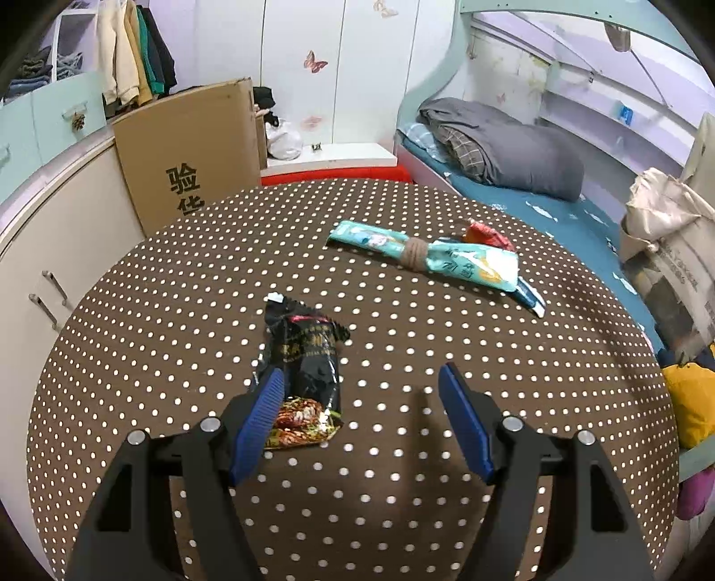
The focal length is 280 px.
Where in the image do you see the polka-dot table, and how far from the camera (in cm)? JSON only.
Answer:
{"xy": [179, 313], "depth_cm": 15.5}

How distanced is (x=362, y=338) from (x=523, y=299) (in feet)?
0.41

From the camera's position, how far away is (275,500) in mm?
92

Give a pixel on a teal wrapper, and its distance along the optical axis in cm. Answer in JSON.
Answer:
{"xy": [429, 257], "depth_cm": 18.9}

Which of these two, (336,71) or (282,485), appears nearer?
(282,485)

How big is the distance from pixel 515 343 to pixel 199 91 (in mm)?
867

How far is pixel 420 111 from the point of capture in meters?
1.28

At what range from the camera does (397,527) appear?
0.285 ft

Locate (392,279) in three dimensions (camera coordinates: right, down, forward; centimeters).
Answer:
(2.2, -1.3, 18.8)

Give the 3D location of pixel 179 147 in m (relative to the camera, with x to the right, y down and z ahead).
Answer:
(-0.534, -0.445, 0.590)

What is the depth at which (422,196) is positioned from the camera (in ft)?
0.93

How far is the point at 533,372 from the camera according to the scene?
143 millimetres

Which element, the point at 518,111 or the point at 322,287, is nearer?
the point at 322,287

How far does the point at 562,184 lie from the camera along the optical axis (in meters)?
1.07

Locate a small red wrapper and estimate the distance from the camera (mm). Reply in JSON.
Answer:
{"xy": [485, 235], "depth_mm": 205}

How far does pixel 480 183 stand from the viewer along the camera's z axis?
41.28 inches

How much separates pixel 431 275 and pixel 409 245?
1.06 inches

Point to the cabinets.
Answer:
(67, 233)

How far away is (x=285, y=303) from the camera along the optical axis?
14.6cm

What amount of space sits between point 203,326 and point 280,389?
0.08 metres

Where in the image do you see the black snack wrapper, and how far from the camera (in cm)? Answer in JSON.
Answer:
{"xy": [309, 358], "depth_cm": 12.5}

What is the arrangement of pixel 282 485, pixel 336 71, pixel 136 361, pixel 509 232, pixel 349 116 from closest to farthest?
pixel 282 485 < pixel 136 361 < pixel 509 232 < pixel 336 71 < pixel 349 116
